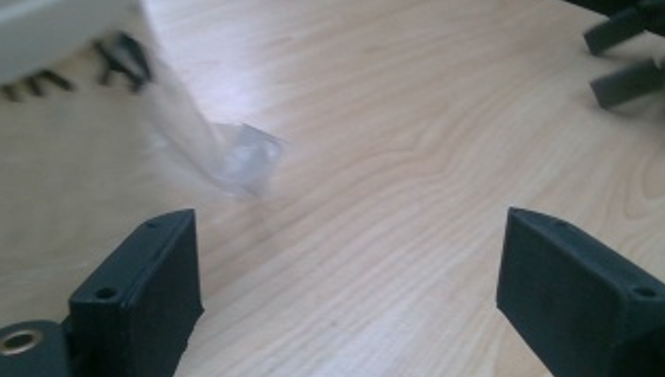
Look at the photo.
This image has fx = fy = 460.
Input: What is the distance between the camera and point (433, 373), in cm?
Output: I'd say 18.9 centimetres.
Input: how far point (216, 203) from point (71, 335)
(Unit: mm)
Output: About 179 millimetres apart.
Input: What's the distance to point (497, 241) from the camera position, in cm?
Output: 24.9 centimetres, roughly.
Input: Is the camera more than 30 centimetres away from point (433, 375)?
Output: No
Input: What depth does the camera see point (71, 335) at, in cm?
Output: Close to 6.6 centimetres.
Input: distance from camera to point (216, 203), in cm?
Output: It's roughly 24.3 centimetres from the lens.
